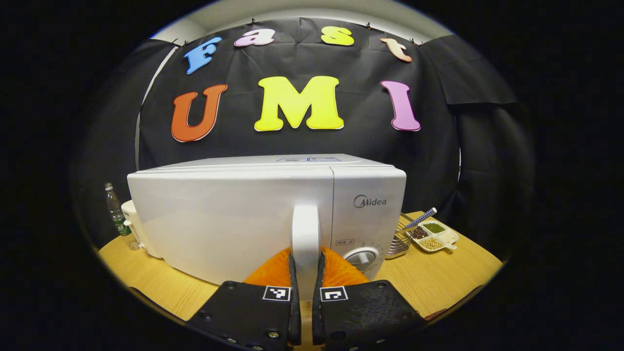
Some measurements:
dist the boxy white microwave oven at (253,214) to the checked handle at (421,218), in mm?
~291 mm
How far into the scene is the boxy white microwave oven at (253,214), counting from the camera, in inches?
~4.5 in
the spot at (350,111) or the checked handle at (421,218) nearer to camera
the checked handle at (421,218)
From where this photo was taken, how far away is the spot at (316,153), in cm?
~56.0 cm
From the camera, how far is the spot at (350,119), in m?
~0.557 m
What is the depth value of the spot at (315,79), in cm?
~52.8 cm
